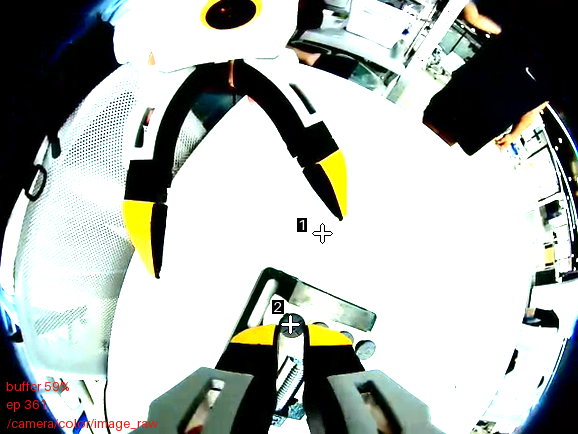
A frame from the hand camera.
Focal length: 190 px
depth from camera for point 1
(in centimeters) The camera is 20.8 centimetres from point 1.
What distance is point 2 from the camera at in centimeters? Roughly 11.3 centimetres from the viewpoint.
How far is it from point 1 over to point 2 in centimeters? roughly 11.6 centimetres
